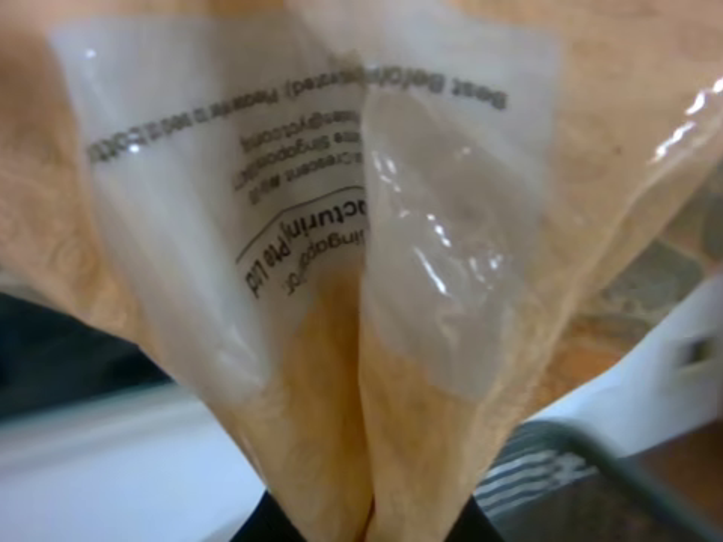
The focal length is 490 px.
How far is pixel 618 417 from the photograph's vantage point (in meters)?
0.90

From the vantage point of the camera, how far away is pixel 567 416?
2.723 ft

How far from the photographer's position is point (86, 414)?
52.3 cm

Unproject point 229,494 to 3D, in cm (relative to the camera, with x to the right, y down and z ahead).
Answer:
(-16.5, 28.1, 61.8)

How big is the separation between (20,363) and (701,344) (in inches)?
42.76

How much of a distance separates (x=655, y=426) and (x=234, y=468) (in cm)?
83.4

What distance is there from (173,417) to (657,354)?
0.82 meters

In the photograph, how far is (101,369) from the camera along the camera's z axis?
20.34 inches

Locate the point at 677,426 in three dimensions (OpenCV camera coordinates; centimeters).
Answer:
(66.3, 32.7, 99.2)

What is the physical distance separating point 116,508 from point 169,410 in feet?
1.77

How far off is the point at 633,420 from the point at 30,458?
3.148ft

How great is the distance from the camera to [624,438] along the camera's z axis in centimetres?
92.7

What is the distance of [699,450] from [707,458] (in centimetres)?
2.0

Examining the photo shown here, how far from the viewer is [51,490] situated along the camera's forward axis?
527 mm

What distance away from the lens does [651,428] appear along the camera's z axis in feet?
3.13

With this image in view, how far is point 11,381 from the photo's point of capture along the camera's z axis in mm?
487

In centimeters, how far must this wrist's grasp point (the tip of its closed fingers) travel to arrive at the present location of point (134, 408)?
52.4

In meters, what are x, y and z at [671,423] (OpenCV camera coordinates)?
(0.639, 0.316, 0.976)

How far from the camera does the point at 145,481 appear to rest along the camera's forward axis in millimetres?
72
